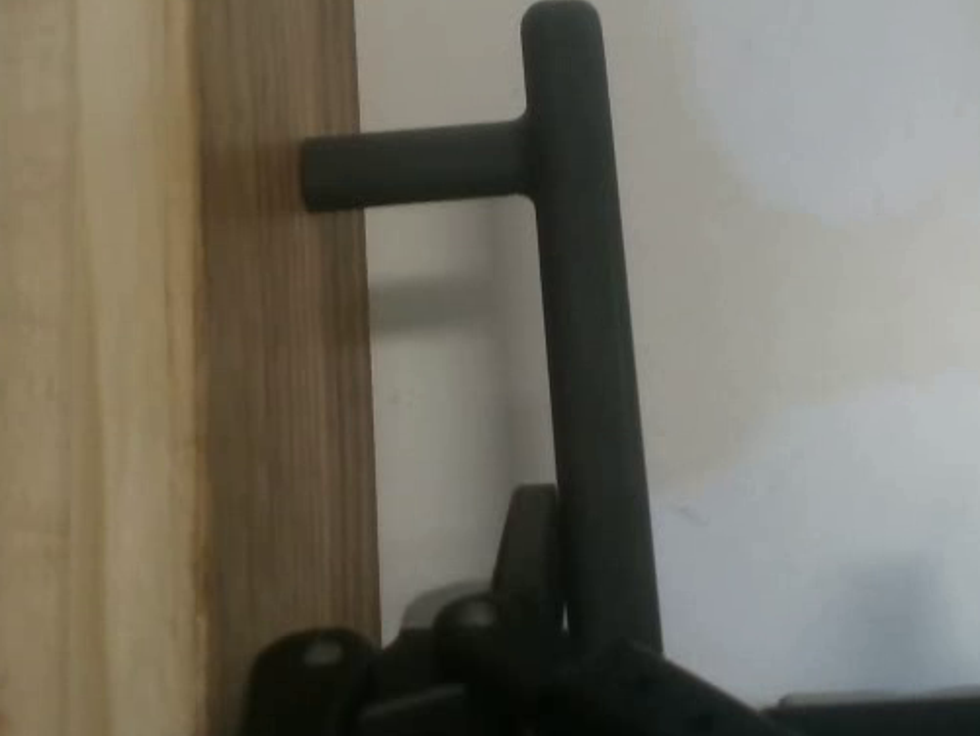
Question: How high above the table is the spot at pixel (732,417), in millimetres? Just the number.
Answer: 0

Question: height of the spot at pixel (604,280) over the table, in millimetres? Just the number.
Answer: 94

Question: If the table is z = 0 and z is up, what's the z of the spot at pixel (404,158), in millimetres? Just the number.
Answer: 93

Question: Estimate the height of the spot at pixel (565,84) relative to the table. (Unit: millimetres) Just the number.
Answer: 94

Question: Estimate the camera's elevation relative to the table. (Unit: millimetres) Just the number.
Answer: 262

